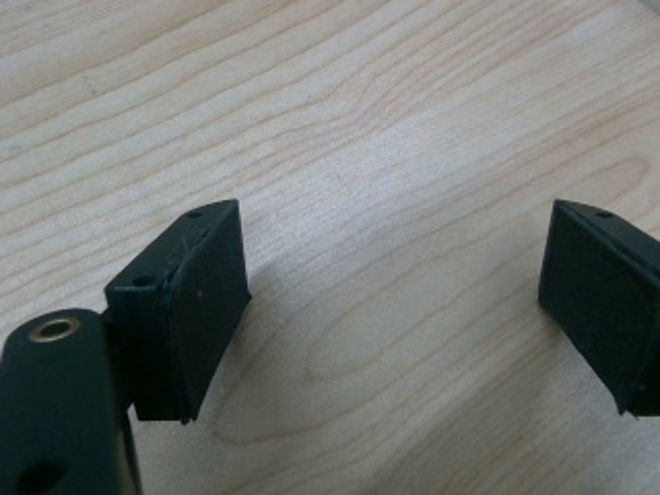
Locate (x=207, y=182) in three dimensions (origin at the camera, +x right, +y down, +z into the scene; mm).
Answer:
(-31, -17, 119)

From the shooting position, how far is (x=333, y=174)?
118 mm

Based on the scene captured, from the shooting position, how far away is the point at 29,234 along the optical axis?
0.379 ft

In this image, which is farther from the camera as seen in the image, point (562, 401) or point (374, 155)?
point (374, 155)

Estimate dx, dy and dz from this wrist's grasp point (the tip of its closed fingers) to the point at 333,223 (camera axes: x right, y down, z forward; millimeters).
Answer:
(-13, -1, 6)

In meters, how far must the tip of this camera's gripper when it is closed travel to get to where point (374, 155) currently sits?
0.024

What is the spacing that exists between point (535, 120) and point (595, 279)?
0.214 feet

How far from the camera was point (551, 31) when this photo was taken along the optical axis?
13.7cm

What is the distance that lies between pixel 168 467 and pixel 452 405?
5.9 cm

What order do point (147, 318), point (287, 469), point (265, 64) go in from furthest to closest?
point (265, 64) > point (287, 469) > point (147, 318)

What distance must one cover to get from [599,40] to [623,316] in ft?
0.361

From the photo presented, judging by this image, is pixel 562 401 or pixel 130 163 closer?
pixel 562 401

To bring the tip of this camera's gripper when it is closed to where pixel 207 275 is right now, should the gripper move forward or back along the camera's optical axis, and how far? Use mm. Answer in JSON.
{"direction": "back", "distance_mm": 26}

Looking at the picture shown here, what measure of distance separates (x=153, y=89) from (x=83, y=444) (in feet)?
0.360

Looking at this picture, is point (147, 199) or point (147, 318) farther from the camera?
point (147, 199)

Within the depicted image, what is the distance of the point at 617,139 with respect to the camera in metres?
0.118

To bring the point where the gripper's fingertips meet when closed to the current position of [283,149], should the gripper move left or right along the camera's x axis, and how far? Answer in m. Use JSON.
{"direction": "left", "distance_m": 0.027}

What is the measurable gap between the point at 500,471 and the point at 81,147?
0.426 ft

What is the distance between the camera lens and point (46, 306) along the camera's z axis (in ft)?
0.353

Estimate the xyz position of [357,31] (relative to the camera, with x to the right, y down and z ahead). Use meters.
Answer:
(0.009, -0.068, 0.140)

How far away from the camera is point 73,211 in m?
0.118

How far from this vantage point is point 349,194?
0.379 ft

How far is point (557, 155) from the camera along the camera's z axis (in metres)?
0.117

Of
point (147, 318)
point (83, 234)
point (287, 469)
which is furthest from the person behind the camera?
point (83, 234)

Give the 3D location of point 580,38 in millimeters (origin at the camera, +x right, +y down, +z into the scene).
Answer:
(80, -67, 135)

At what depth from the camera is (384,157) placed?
0.120 metres

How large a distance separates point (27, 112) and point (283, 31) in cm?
7.7
